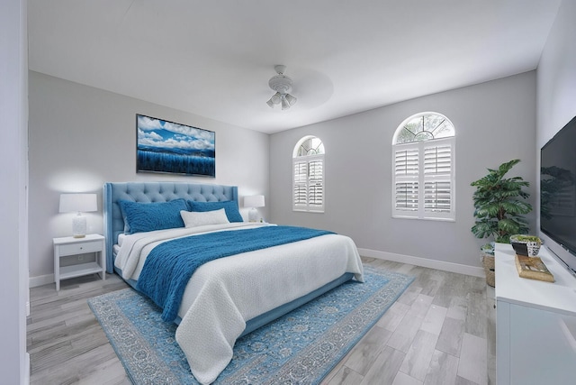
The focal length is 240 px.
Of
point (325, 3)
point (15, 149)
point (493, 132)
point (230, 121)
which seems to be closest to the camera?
point (15, 149)

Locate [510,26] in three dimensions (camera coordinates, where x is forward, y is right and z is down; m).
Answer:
(2.08, 1.90, -1.41)

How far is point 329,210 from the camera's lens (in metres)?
4.68

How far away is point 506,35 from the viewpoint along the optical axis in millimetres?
2191

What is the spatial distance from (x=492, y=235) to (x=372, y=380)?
2.67 metres

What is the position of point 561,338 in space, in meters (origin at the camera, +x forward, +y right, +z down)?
(1.06, 1.19, 0.63)

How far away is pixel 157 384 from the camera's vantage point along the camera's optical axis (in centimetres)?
139

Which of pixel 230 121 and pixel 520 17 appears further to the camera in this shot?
pixel 230 121

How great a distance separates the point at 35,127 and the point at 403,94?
4660mm

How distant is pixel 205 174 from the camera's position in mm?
4375

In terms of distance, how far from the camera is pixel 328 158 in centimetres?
467

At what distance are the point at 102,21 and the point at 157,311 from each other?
252cm

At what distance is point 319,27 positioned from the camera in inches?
82.4

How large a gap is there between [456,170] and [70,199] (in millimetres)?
4824

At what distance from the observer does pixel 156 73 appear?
9.41 ft

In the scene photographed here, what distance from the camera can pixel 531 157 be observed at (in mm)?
2818

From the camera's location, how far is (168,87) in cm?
322

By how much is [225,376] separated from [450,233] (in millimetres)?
3262

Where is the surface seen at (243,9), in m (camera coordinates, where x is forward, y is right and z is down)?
(1.89, -0.34, -1.41)

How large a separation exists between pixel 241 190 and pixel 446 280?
3755mm

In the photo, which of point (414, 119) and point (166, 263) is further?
point (414, 119)

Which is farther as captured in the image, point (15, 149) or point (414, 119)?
point (414, 119)

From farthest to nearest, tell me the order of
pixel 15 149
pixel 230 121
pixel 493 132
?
pixel 230 121
pixel 493 132
pixel 15 149
